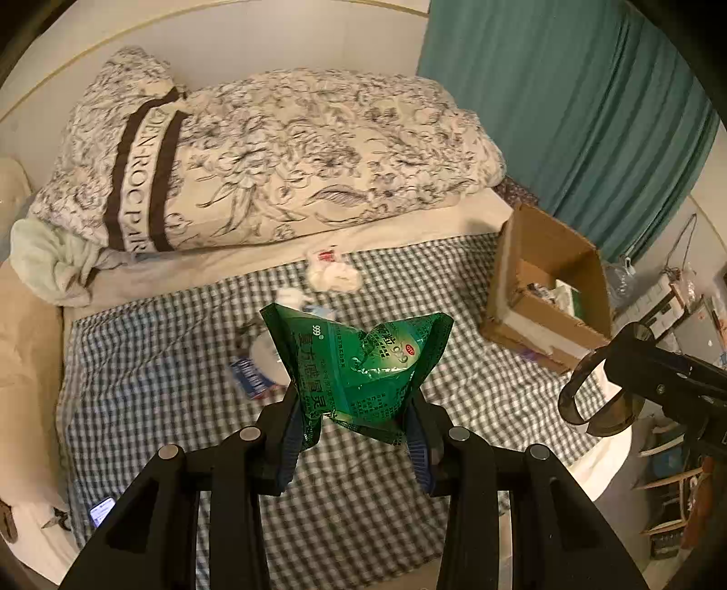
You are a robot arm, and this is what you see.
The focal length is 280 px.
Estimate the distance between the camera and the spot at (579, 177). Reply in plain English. Estimated at 50.3 in.
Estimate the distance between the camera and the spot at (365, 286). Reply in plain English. Estimated at 18.5 in.
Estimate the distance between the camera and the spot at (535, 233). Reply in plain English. Estimated at 19.1 in.
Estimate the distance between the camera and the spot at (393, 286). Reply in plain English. Estimated at 18.6 in.
